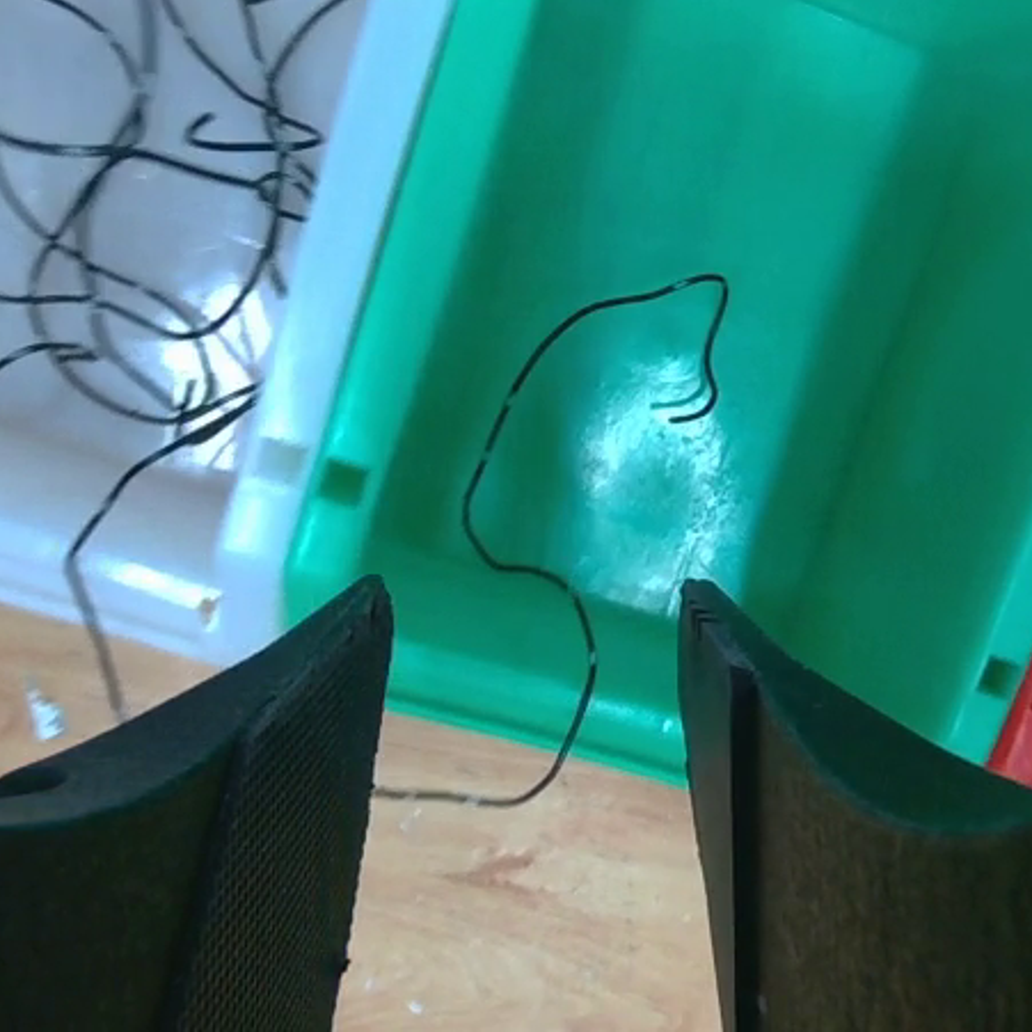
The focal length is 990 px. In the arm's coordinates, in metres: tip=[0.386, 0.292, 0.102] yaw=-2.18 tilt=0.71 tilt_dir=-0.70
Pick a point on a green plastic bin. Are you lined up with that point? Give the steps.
Green plastic bin: pixel (911, 126)
Spot straight below the gripper: (525, 503)
Error right in the picture ~ 0.088 m
Error up in the picture ~ 0.086 m
Picture right, in the arm's axes = (cos(yaw), sin(yaw)) = (cos(-2.18), sin(-2.18)) = (-0.572, -0.820)
Picture up, in the arm's axes = (-sin(yaw), cos(yaw)) = (0.820, -0.572)
Move = error right * picture right + error up * picture up = 0.088 * (-0.572, -0.820) + 0.086 * (0.820, -0.572) = (0.020, -0.121) m
New position = tip + move = (0.386, 0.292) + (0.020, -0.121) = (0.406, 0.171) m
Distance to move = sqrt(0.020**2 + (-0.121)**2) = 0.123 m
Lined up (within 0.02 m)? 0.123 >= 0.02, so no
